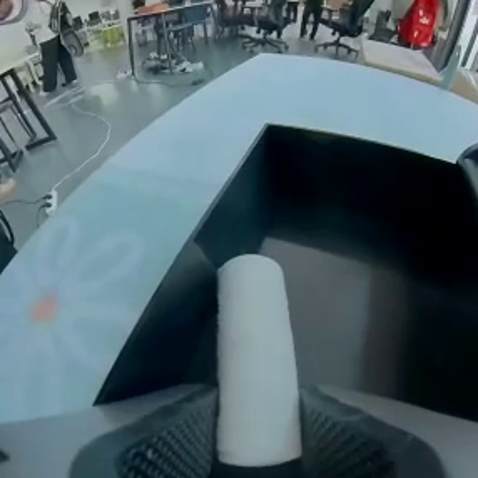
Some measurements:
* **the tube at (258, 346) width (millimeters):** 34
* **the tube at (258, 346) depth value (millimeters):** 106
